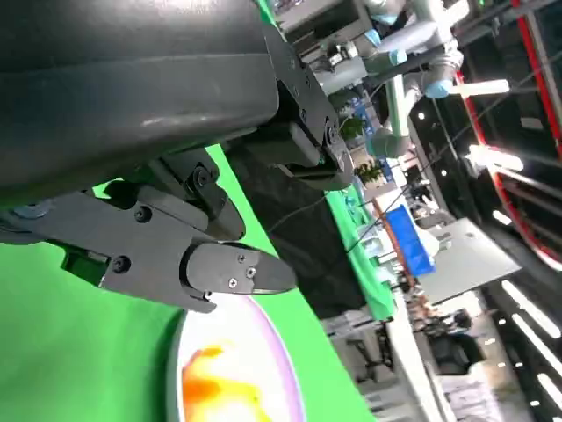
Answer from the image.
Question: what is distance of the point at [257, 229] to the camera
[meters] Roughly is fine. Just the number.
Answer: 0.56

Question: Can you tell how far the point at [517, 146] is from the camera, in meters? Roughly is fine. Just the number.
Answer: 5.14

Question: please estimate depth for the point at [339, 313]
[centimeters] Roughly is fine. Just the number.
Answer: 110

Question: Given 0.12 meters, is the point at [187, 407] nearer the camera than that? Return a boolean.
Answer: False

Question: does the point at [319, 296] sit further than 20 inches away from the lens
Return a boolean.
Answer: True

